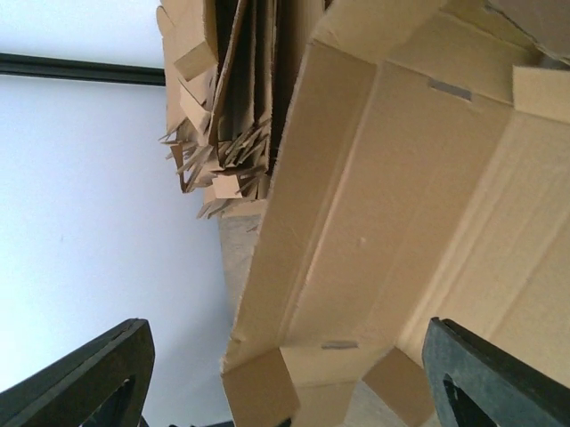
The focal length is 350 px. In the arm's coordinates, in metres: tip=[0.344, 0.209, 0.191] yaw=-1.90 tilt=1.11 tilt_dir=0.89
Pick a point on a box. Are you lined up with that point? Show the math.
Box: at (353, 253)
Where the gripper would land if lowered straight down: right of the picture
Gap right in the picture ≈ -0.087 m
Gap up in the picture ≈ -0.005 m
Picture right, in the arm's axes = (cos(yaw), sin(yaw)) = (cos(-1.90), sin(-1.90)) = (-0.323, -0.946)
Picture up, in the arm's axes = (-sin(yaw), cos(yaw)) = (0.946, -0.323)
Move = gap right * picture right + gap up * picture up = -0.087 * (-0.323, -0.946) + (-0.005) * (0.946, -0.323) = (0.023, 0.084) m
Target = tip + move = (0.344, 0.209) + (0.023, 0.084) = (0.367, 0.293) m
Distance to move = sqrt(0.023^2 + 0.084^2) = 0.087 m
Lined up (within 0.02 m)? 0.087 >= 0.02, so no
